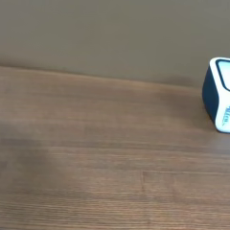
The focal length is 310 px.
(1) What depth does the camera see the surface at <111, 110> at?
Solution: 523 millimetres
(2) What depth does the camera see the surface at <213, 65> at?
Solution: 531 millimetres
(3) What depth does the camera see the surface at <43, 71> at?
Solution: 624 millimetres
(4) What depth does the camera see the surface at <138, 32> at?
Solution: 599 millimetres
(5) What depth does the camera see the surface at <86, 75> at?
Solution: 635 millimetres
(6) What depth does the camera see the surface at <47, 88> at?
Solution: 565 millimetres
